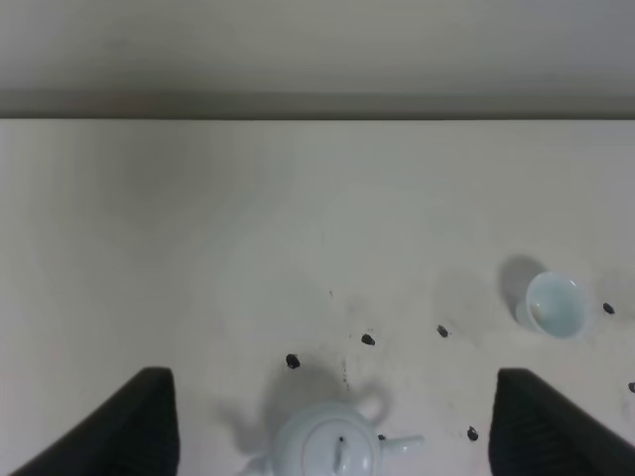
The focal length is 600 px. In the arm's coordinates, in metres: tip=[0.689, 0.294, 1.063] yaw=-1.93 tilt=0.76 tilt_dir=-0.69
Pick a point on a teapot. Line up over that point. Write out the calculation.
Teapot: pixel (327, 440)
Where the gripper would land: (186, 420)
Offset right in the picture ≈ 0.081 m
Offset up in the picture ≈ -0.014 m
Picture right, in the arm's axes = (cos(yaw), sin(yaw)) = (cos(-1.93), sin(-1.93)) = (-0.352, -0.936)
Picture up, in the arm's axes = (-sin(yaw), cos(yaw)) = (0.936, -0.352)
Move = offset right × picture right + offset up × picture up = 0.081 × (-0.352, -0.936) + (-0.014) × (0.936, -0.352) = (-0.042, -0.071) m
Goal = tip + move = (0.689, 0.294) + (-0.042, -0.071) = (0.647, 0.223) m
Distance to move = √((-0.042)² + (-0.071)²) = 0.082 m
Lined up before the move (within 0.02 m)? 0.082 ≥ 0.02, so no
